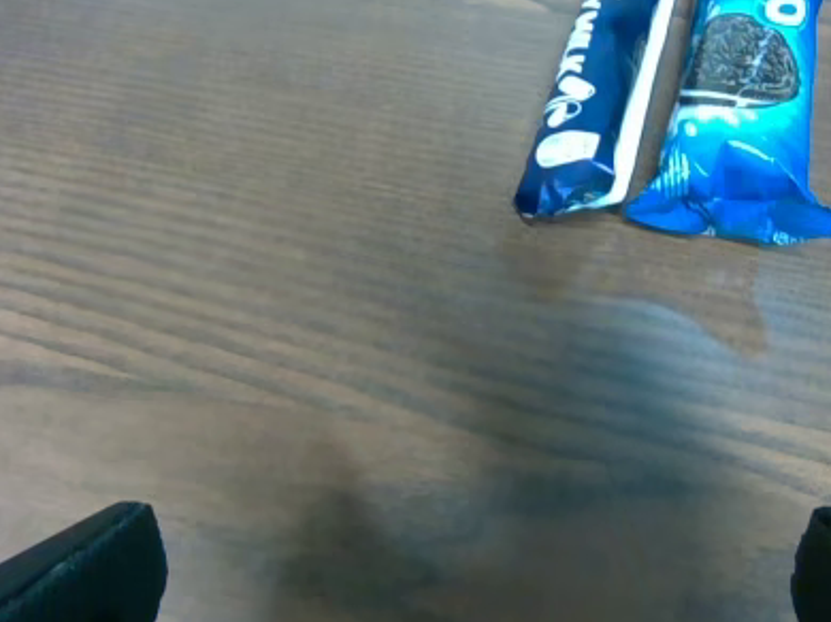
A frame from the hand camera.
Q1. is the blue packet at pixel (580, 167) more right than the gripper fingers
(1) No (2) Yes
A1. 2

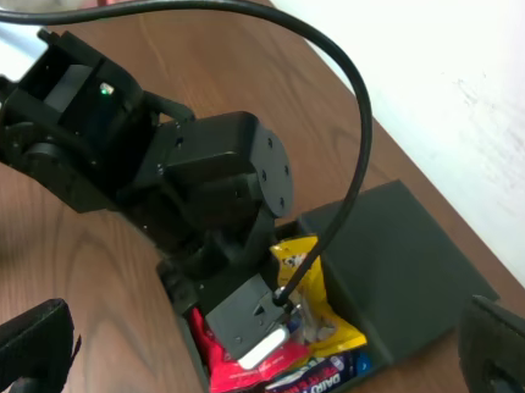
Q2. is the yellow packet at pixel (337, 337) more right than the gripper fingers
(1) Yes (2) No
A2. 1

